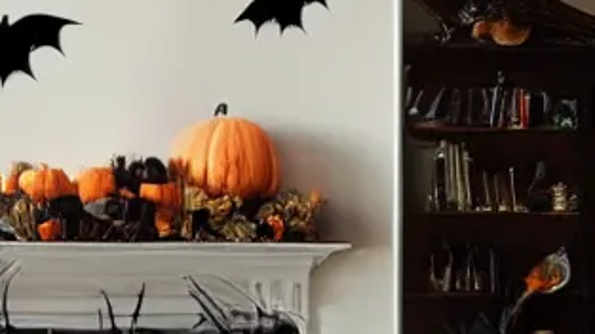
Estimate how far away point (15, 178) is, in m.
3.230
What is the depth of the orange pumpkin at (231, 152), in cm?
325.4
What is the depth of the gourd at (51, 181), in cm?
319.7
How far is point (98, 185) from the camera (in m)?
3.219
